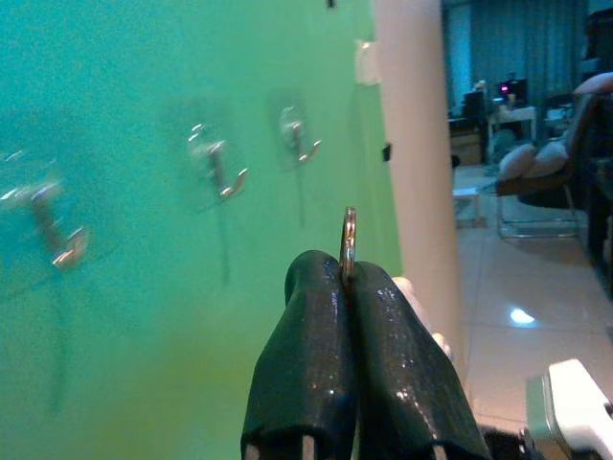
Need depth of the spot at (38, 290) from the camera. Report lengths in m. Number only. 0.130
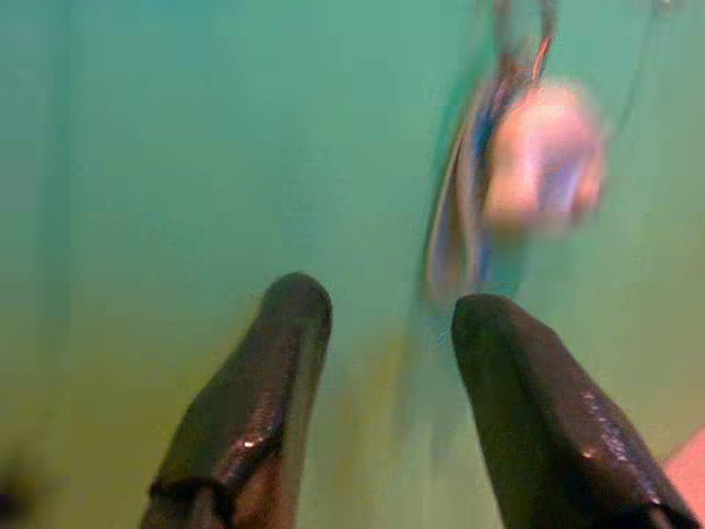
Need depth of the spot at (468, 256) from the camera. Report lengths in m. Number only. 0.135
